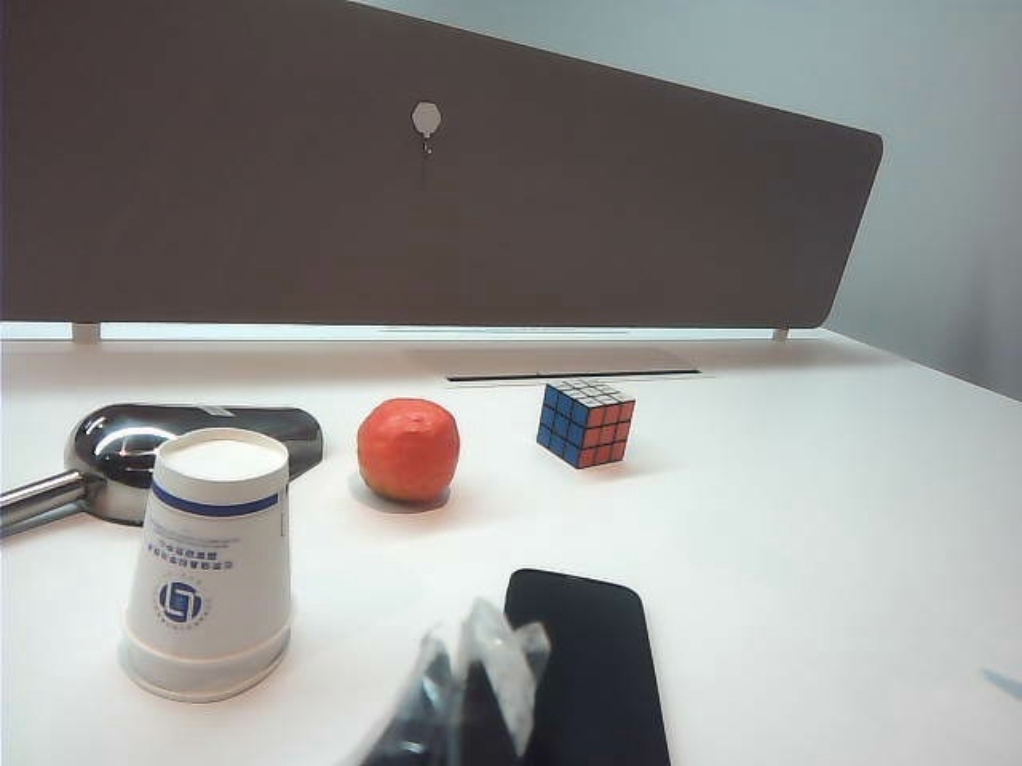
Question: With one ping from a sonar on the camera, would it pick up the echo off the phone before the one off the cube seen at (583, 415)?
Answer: yes

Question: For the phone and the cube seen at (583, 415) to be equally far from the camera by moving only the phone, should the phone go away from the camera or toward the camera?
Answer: away from the camera

